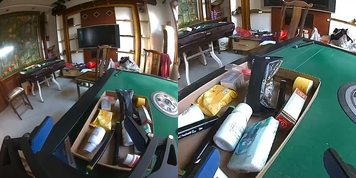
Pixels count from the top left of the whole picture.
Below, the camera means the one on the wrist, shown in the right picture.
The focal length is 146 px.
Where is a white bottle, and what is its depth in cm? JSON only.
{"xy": [232, 127], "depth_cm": 19.8}
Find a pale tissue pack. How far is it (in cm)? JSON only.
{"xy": [253, 146], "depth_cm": 16.7}
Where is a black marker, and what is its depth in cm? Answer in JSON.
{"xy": [178, 133], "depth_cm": 18.1}
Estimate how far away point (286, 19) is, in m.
2.194
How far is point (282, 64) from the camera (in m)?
0.451
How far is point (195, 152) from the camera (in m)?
0.187
